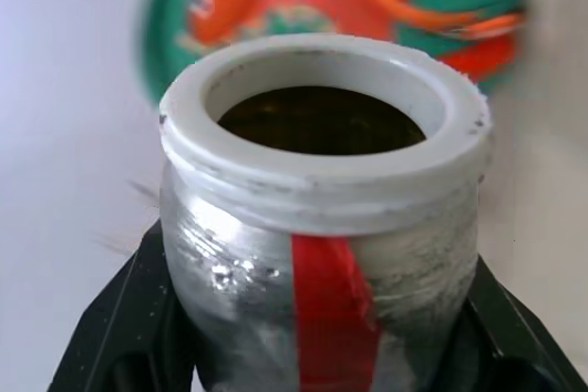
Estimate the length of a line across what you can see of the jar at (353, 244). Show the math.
Physical size: about 4.5 cm
Edge pixels: (165, 244), (475, 244)
Size in pixels = 475 - 165 = 310 px
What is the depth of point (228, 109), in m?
0.067
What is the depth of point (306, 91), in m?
0.071
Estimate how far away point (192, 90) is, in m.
0.062
